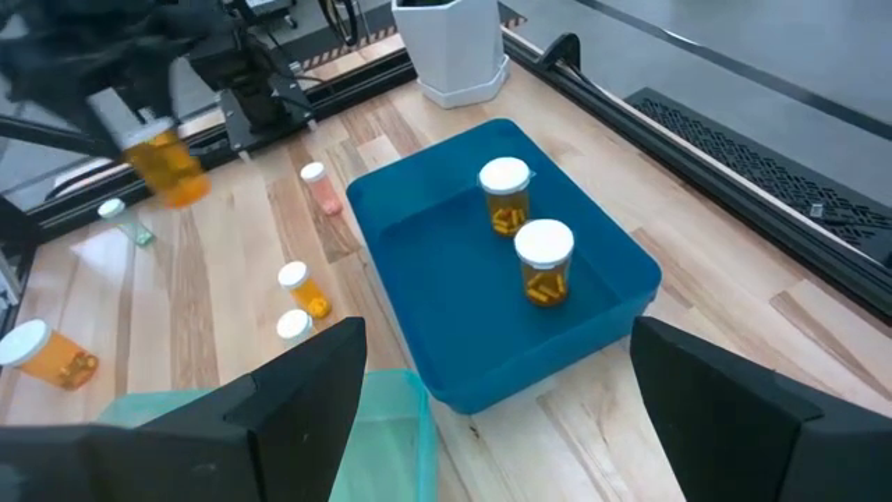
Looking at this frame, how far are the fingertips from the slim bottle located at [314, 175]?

around 0.440 m

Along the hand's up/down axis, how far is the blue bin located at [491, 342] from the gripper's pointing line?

down by 0.148 m

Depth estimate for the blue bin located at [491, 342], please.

around 0.387 m

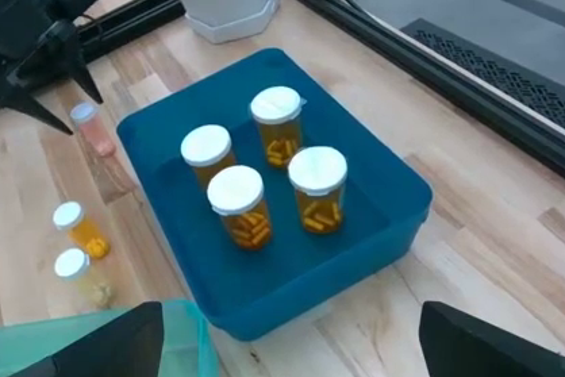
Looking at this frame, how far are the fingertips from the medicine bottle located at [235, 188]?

around 0.250 m

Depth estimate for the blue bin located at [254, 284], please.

around 0.379 m

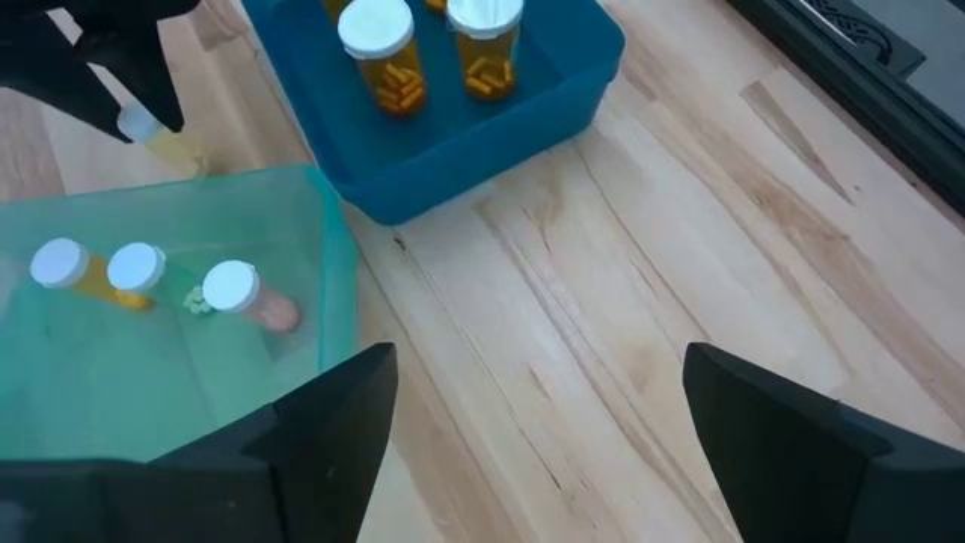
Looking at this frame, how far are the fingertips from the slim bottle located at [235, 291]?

around 0.189 m

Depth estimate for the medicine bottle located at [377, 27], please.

around 0.289 m

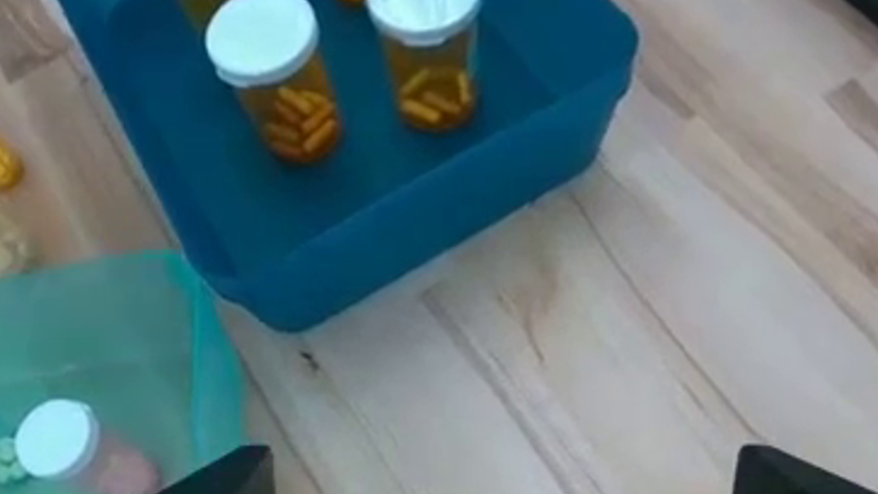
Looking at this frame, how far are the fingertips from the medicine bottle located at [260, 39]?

around 0.256 m

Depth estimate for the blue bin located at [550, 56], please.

around 0.351 m

